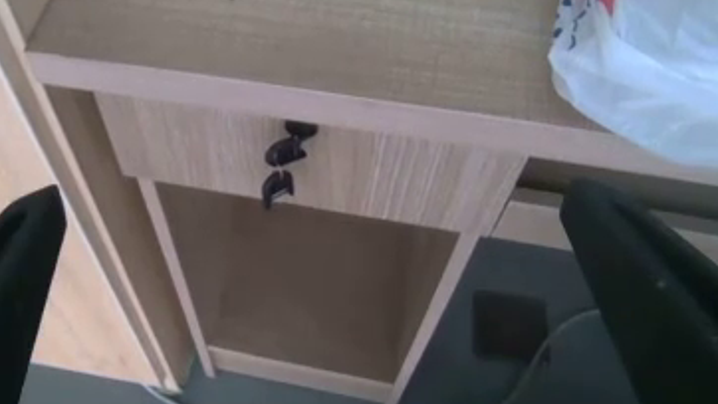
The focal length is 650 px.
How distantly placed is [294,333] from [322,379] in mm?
82

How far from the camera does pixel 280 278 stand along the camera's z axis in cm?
95.3

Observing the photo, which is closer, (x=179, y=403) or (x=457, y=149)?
(x=457, y=149)

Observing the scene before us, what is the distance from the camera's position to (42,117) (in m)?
0.431

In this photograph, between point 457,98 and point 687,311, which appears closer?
point 687,311

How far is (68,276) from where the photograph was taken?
0.620 m

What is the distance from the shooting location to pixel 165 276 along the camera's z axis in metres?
0.752

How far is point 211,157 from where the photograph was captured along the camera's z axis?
0.474 m

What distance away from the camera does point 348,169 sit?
0.467 m

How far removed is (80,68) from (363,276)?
2.105 feet

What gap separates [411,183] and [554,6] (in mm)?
142

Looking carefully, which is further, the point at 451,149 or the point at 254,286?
the point at 254,286

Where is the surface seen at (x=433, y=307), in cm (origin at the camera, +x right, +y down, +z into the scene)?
(7.2, 10.9, 67.9)

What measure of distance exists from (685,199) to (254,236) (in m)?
0.617

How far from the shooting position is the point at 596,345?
110.8cm

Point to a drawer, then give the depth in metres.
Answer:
[310, 171], 0.471 metres

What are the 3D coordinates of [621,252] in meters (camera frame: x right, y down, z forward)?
(0.043, 0.009, 0.116)

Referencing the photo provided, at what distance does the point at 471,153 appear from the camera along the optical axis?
17.24 inches
